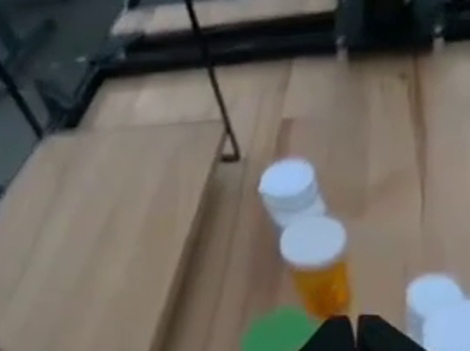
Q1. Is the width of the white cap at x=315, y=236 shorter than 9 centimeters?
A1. yes

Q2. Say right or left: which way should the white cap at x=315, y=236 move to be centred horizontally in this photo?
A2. left

